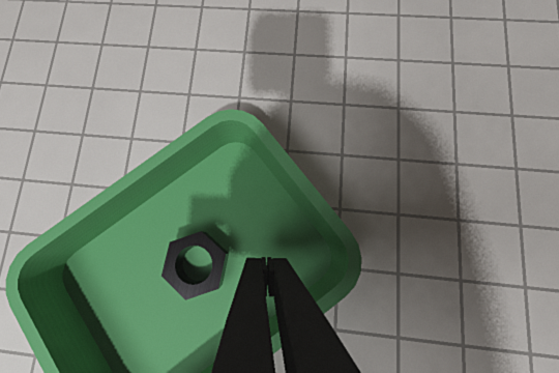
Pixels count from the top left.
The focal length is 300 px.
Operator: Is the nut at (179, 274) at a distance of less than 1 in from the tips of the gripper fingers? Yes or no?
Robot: No
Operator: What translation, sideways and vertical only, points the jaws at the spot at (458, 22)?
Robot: About 5.3 in to the right and 5.5 in up.
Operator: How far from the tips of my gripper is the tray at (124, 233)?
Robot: The tray at (124, 233) is 3.7 in away.
